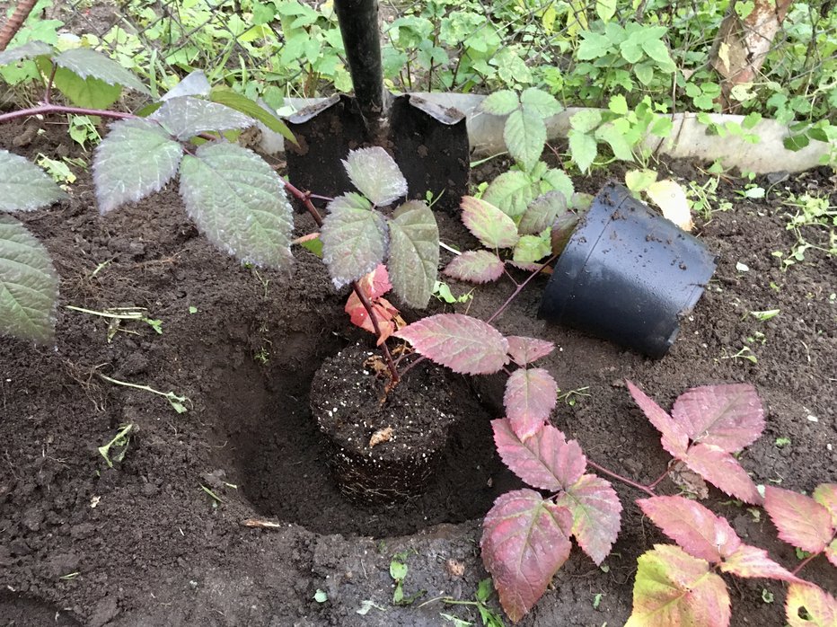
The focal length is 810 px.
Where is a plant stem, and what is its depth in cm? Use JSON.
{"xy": [354, 283], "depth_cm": 65.6}
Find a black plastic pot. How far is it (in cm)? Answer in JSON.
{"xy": [628, 275], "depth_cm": 82.2}
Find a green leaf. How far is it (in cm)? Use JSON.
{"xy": [238, 204], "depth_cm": 56.6}
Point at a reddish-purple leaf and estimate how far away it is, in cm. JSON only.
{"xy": [524, 547], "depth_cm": 68.0}
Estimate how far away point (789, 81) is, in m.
1.097
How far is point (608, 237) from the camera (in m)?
0.830
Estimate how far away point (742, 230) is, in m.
0.975
